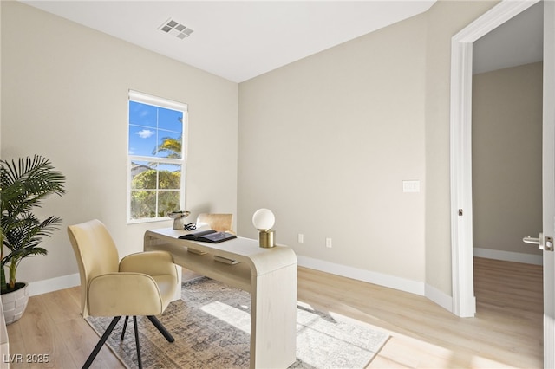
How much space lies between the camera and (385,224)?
304 cm

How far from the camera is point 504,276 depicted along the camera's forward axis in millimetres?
3324

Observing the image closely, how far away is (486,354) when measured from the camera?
5.82 ft

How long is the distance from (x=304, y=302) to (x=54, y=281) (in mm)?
2569

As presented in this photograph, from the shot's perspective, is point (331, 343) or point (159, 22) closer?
point (331, 343)

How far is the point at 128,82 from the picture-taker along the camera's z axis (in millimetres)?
3342

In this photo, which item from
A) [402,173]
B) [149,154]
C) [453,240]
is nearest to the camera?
[453,240]

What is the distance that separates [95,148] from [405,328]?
3.53 metres

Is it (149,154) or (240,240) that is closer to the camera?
(240,240)

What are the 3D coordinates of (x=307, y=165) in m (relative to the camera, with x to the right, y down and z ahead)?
(0.41, -0.25, 3.73)

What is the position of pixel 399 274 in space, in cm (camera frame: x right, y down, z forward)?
(131, 96, 293)

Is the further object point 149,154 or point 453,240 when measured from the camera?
point 149,154

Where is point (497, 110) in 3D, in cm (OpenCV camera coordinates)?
(334, -112, 415)

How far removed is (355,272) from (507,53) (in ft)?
11.6

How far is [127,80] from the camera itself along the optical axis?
10.9 ft

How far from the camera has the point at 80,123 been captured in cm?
298

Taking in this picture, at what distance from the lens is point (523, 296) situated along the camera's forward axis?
2.71 meters

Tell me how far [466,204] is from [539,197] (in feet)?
8.14

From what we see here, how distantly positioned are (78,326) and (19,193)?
115 cm

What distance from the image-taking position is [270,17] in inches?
113

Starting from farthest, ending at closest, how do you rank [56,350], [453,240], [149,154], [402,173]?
[149,154] > [402,173] > [453,240] > [56,350]

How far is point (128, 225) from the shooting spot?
3363 mm

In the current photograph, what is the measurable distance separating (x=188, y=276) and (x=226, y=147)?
2.12 metres
